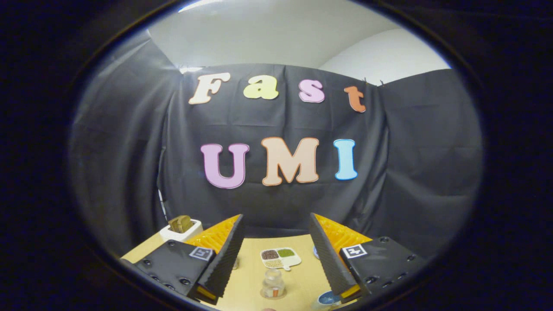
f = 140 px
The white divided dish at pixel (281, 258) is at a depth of 0.433 m.
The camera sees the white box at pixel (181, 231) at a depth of 0.348 m.
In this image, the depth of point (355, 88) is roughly 0.954 m.
